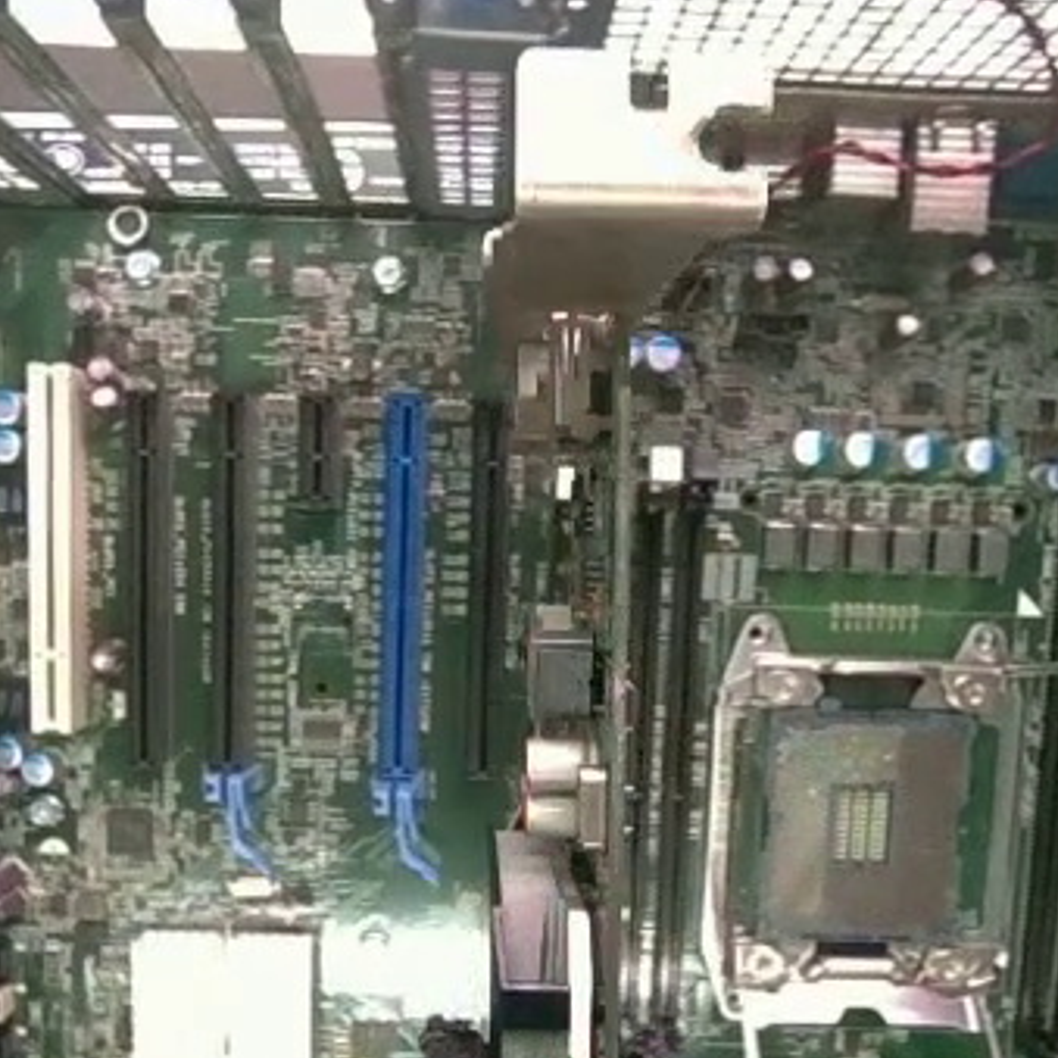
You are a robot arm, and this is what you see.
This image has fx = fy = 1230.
Length of the straight line joining the CPU socket at column 862, row 825 and the green motherboard at column 288, row 653? Tell me briefly.
Answer:
approx 149 mm
What would you say the width of the CPU socket at column 862, row 825 is? Tell me briefly.
Answer:
About 78 mm across.
How far does the green motherboard at column 288, row 653 lie from the point of view of this shot? Tell me briefly.
Answer:
302 mm.
